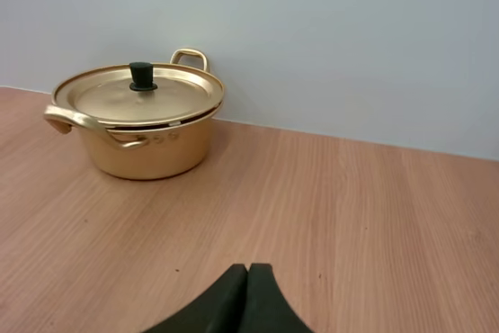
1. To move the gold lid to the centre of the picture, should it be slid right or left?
right
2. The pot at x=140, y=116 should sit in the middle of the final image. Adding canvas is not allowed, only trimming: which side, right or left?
right
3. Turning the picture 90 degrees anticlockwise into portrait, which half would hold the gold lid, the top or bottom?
bottom
